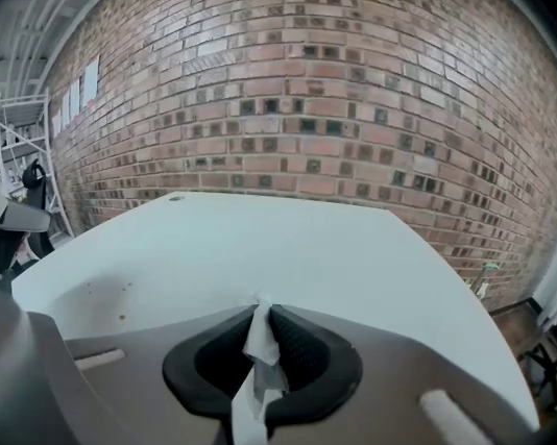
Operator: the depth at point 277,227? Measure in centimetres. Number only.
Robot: 31.4
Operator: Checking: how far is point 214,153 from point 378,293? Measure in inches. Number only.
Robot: 22.9
